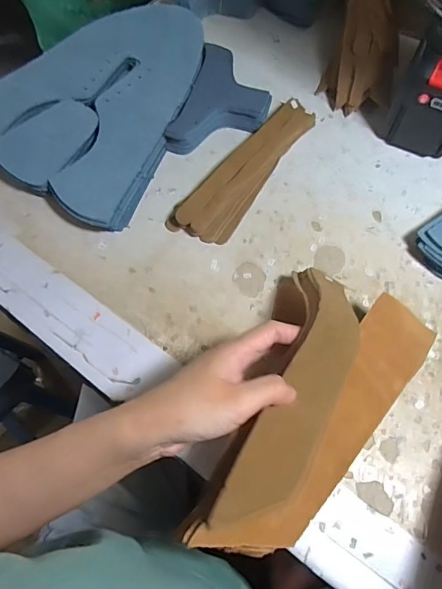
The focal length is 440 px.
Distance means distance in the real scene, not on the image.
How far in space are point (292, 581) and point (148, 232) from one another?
0.453 m

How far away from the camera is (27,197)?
45.0 centimetres

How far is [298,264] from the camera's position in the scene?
424 millimetres

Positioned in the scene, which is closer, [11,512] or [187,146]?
[11,512]

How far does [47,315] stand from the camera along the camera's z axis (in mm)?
396

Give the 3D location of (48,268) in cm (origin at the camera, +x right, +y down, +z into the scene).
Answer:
(-16.3, -2.5, 41.7)

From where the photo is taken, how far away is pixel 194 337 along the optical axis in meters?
0.389

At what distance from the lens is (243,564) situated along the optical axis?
1.805 feet

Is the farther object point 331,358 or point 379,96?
point 379,96

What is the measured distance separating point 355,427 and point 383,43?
404 millimetres

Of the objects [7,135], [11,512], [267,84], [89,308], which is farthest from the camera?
[267,84]

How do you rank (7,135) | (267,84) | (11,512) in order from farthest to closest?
(267,84) > (7,135) > (11,512)

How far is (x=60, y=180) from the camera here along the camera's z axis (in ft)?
1.413

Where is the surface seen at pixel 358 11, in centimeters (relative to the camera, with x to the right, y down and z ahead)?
(15.3, -31.7, 49.5)

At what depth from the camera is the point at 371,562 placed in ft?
1.060

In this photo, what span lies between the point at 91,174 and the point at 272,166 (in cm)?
18.6

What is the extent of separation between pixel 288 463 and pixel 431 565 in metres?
0.156

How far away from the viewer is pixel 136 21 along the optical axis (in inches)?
20.71

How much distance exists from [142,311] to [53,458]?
15.5 centimetres

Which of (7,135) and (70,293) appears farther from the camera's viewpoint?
(7,135)

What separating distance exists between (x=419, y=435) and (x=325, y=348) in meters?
0.126

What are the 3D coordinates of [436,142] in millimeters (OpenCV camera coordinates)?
(223, -157, 457)

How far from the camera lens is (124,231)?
1.437ft
